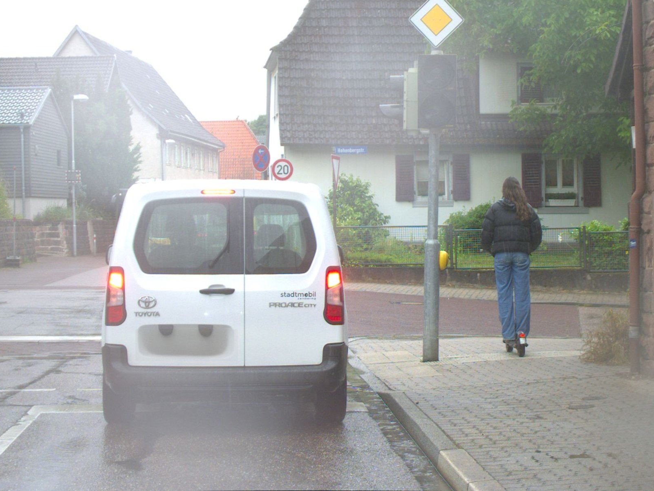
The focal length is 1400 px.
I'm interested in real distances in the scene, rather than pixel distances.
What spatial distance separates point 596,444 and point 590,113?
27.4m

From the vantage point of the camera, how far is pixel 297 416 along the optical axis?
9.72 metres

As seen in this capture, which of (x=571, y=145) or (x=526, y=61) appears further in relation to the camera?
(x=526, y=61)

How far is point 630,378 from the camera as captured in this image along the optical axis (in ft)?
39.1

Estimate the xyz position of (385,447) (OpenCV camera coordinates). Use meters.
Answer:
(0.40, 1.36, 9.55)

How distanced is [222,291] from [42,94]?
1946 inches

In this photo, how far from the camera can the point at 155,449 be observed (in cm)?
946

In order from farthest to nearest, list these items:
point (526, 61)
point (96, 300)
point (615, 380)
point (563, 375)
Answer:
point (526, 61)
point (563, 375)
point (615, 380)
point (96, 300)

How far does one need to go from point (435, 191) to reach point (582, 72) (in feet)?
25.0

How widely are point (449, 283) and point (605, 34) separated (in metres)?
6.58

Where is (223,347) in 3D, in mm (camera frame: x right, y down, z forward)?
(-716, 703, 9671)

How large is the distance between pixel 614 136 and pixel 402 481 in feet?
90.7

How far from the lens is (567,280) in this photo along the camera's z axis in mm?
27988

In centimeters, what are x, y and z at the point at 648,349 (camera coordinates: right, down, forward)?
(269, 86, 1173)

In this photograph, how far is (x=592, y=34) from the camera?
3067cm

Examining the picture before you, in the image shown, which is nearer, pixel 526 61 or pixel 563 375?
pixel 563 375

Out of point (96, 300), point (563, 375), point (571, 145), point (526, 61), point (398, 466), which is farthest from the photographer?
point (526, 61)

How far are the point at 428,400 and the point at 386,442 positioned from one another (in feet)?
4.45

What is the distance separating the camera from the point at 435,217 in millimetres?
38557

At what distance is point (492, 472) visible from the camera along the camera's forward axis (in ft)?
25.9

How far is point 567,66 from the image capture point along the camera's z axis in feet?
105

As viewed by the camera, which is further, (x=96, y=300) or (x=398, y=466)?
(x=96, y=300)

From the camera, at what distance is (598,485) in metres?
7.43
